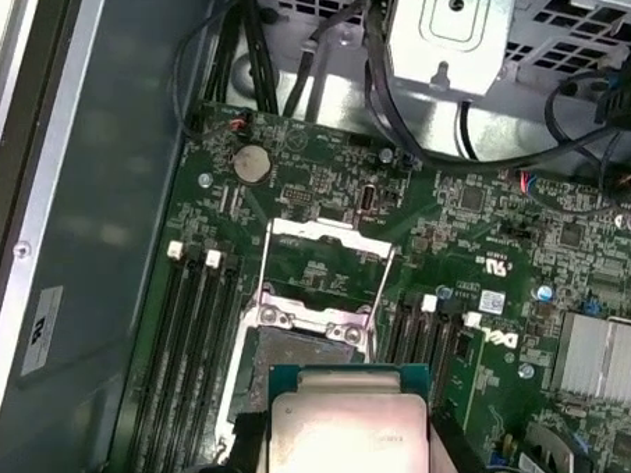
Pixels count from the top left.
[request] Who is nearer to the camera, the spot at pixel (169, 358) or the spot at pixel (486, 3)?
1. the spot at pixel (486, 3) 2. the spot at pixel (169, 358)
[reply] 1.
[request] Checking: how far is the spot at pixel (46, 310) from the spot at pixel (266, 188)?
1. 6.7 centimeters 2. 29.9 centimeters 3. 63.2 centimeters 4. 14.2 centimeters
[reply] 4.
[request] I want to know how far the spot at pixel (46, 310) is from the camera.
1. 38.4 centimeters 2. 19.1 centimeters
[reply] 2.
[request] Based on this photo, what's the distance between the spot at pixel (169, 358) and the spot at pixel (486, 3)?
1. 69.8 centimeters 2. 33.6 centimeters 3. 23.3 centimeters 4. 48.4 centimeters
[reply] 3.
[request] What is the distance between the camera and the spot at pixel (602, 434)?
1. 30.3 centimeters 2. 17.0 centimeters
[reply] 1.
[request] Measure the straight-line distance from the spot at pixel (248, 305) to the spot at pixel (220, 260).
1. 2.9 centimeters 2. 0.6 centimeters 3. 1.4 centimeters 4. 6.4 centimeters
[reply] 1.
